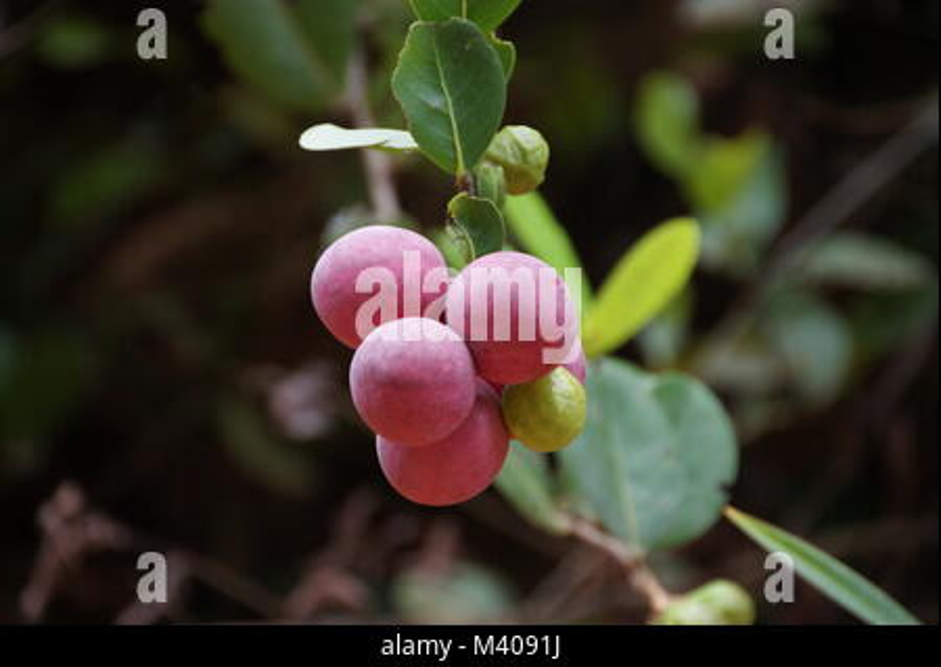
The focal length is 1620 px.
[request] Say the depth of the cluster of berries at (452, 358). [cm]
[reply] 29
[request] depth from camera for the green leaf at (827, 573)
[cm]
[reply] 34
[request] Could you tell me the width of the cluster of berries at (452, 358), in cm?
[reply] 5
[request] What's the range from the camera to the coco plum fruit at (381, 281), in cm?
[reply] 29
